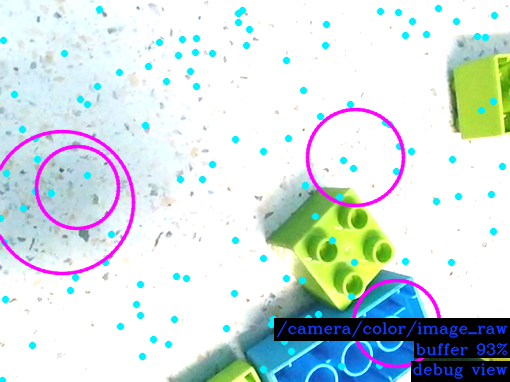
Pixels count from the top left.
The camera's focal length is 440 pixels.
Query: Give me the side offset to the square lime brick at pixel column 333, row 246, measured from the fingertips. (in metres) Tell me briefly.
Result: That's 0.043 meters to the right.
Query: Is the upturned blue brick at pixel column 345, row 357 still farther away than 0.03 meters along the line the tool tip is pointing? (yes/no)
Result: yes
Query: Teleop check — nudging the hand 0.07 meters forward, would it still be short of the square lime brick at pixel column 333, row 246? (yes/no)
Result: no
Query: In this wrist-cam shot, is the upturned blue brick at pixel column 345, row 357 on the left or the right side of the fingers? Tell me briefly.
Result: The answer is right.
